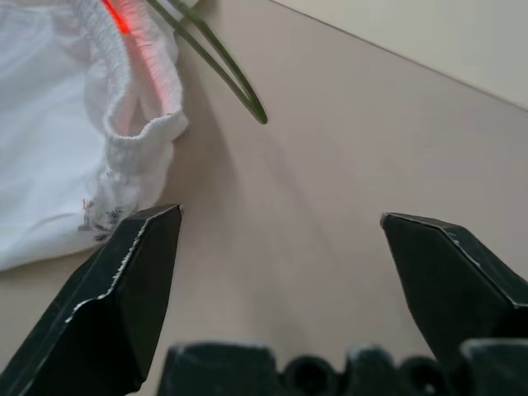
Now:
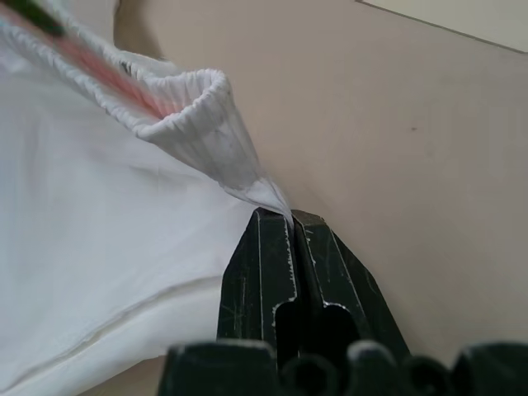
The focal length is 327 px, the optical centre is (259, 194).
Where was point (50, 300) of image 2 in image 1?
hidden
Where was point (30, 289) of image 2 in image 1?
hidden
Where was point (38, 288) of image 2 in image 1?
hidden
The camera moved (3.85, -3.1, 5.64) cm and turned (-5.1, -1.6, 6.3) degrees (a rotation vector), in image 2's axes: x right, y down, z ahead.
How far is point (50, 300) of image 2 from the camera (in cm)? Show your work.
Same point in image 1: hidden, so can't triangulate
Estimated depth ≈ 15.2 cm
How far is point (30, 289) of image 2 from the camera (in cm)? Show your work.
Same point in image 1: hidden, so can't triangulate
Estimated depth ≈ 15.7 cm
